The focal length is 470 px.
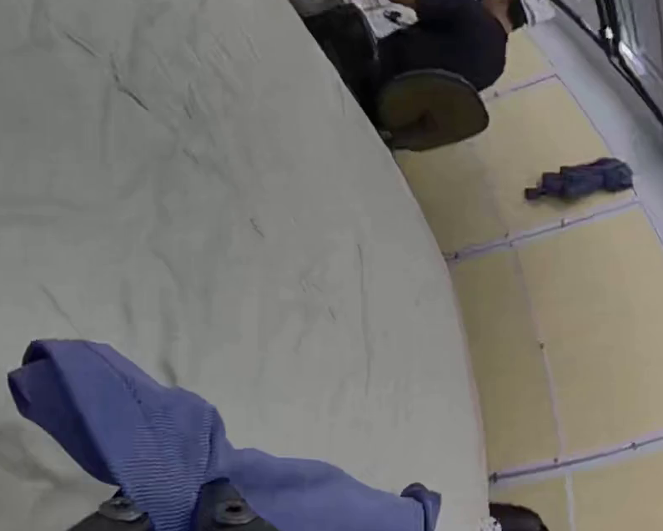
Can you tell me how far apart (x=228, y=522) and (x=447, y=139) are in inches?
74.69

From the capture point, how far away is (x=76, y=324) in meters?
0.22

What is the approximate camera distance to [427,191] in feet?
8.21

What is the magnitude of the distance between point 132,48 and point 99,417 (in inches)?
13.69

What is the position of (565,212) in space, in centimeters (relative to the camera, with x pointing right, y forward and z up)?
(110.3, 208.0, 23.8)

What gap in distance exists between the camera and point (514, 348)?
1862 mm

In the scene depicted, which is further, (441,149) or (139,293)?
(441,149)

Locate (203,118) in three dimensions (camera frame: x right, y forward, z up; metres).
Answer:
(-0.114, 0.418, 0.139)

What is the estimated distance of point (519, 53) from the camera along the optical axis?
2.73 m

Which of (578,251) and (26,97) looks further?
(578,251)

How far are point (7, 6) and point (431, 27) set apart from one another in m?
1.68

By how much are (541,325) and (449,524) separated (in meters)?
1.23

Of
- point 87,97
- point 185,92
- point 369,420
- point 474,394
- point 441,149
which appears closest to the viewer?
point 87,97

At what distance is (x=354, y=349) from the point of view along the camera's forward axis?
584mm

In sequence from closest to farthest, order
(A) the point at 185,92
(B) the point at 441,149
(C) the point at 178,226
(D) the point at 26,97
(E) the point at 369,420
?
(D) the point at 26,97 → (C) the point at 178,226 → (A) the point at 185,92 → (E) the point at 369,420 → (B) the point at 441,149

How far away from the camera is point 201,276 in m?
0.34

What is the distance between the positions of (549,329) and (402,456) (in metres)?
1.42

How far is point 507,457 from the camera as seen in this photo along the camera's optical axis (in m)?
1.63

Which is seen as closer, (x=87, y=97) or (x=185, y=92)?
(x=87, y=97)

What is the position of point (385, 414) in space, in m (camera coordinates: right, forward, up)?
(0.080, 0.627, -0.198)

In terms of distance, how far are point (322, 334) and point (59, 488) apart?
1.131 feet

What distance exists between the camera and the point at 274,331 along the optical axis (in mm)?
416

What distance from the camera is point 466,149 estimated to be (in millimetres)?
2529
